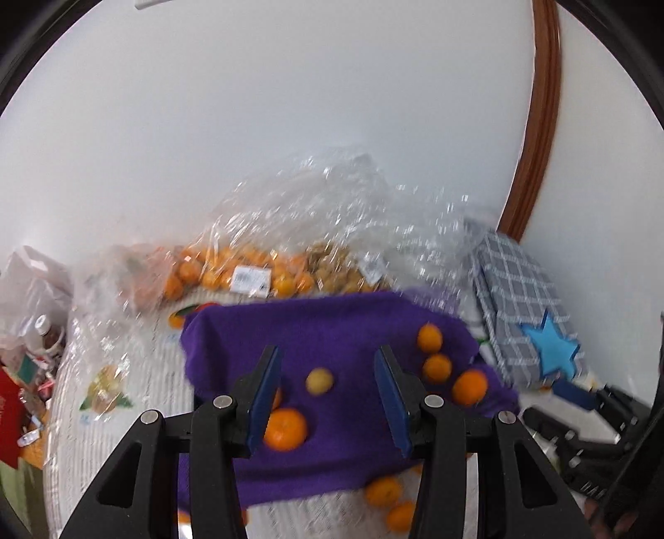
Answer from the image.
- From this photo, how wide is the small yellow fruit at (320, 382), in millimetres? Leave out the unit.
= 30
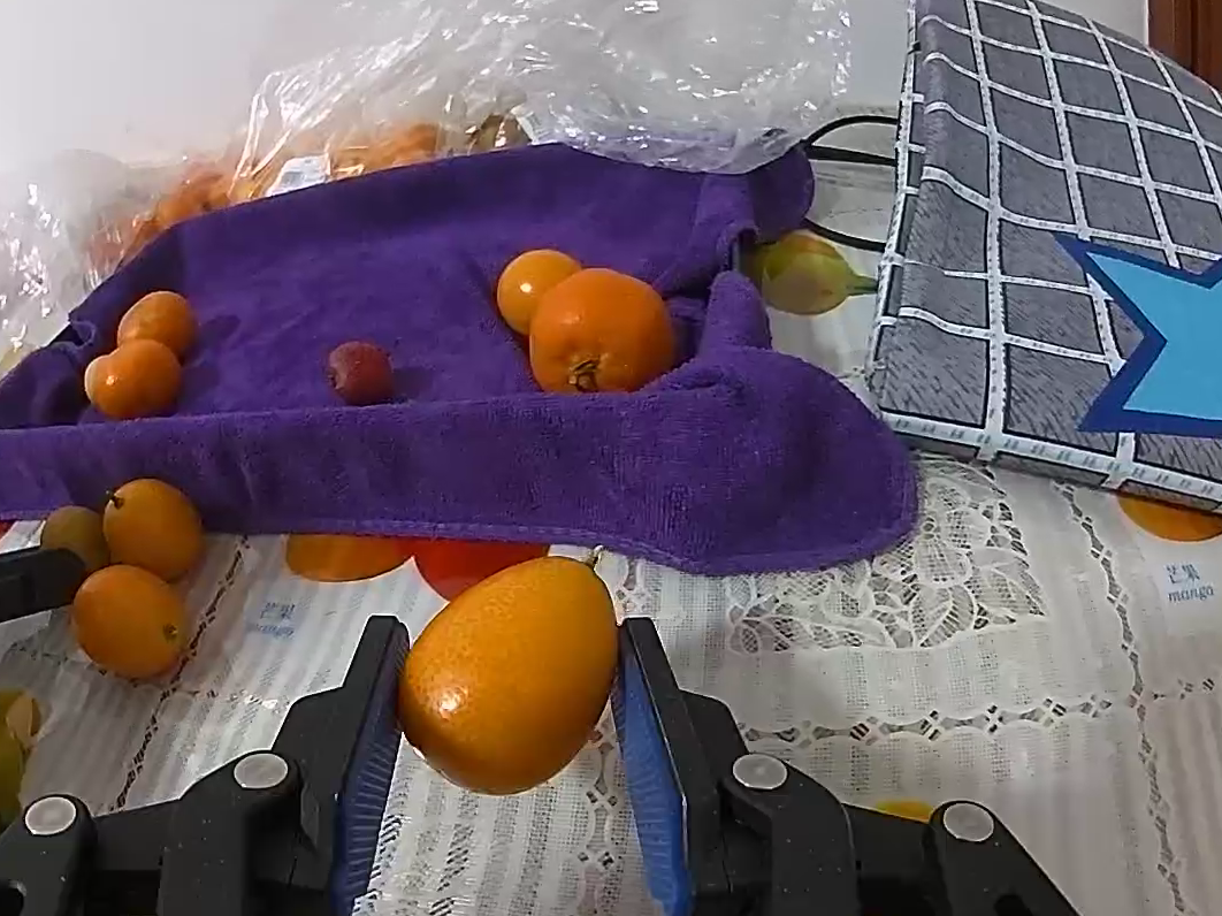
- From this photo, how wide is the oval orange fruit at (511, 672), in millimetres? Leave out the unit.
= 31
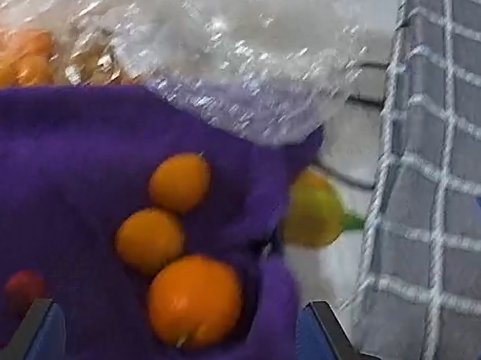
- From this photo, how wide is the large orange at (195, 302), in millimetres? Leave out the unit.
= 42
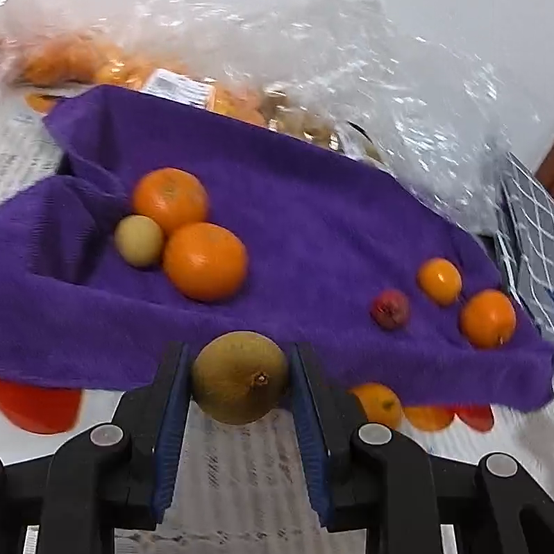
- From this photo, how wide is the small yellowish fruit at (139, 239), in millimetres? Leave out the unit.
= 25
